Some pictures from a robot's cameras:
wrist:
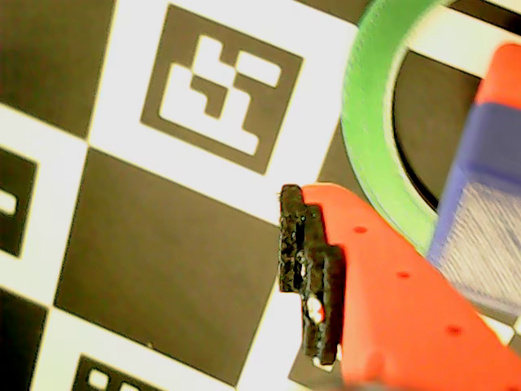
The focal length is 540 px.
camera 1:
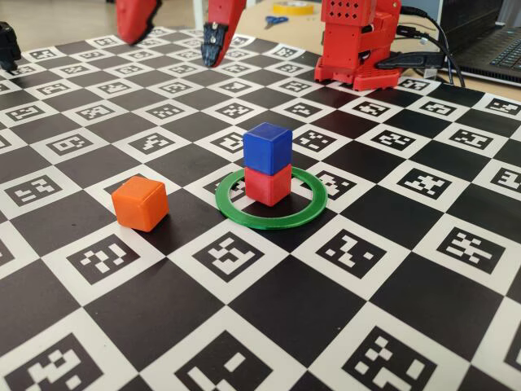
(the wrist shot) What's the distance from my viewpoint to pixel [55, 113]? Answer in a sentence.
The range from the camera to pixel [55, 113] is 0.345m.
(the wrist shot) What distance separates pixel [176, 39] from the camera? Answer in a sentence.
In camera coordinates, pixel [176, 39] has a depth of 0.306m.
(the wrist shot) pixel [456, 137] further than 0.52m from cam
No
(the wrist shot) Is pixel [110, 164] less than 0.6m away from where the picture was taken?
Yes
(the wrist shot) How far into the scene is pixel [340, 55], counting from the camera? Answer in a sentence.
Pixel [340, 55] is at a depth of 0.289m.
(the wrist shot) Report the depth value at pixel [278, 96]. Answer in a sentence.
As far as I can tell, pixel [278, 96] is 0.303m from the camera.
